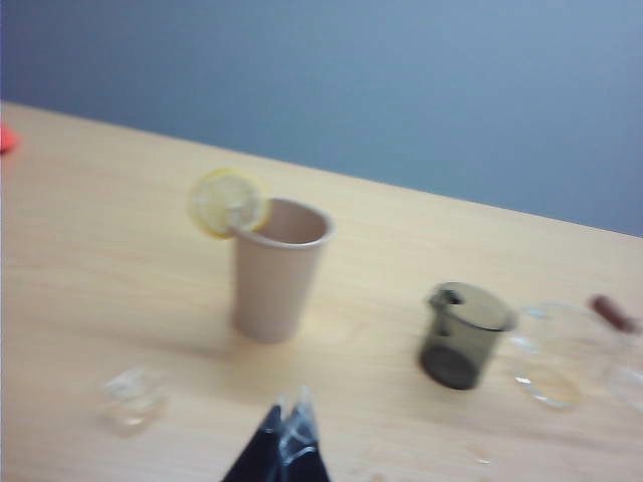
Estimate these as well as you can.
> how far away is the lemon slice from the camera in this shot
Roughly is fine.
Approximately 0.31 metres
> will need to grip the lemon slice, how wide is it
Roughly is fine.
Approximately 0.05 metres
